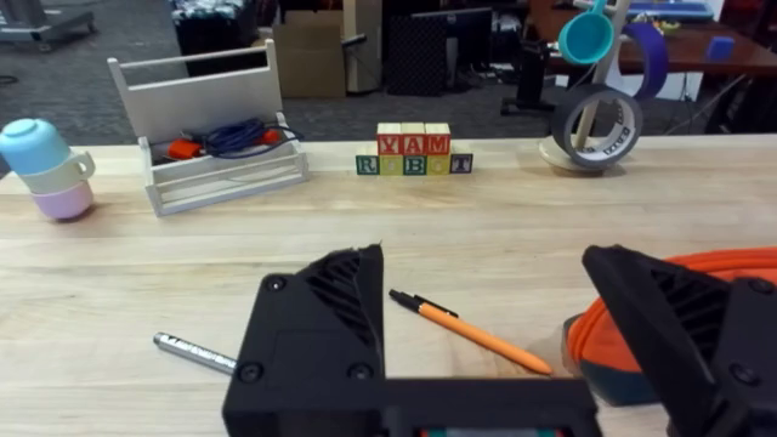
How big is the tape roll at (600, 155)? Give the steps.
Real size ≈ 10.3 cm
Edge pixels: (556, 106), (633, 145)
Apparent size = √((633 − 556)² + (145 − 106)²) = 86 px
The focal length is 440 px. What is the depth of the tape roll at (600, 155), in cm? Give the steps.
Distance = focal length × real size ÷ apparent size = 440 × 10.3 ÷ 86 = 52.7 cm
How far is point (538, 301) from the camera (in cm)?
39.6
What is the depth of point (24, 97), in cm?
326.2
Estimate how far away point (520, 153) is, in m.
0.624
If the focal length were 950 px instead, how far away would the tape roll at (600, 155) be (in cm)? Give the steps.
Distance = focal length × real size ÷ apparent size = 950 × 10.3 ÷ 86 = 113.8 cm
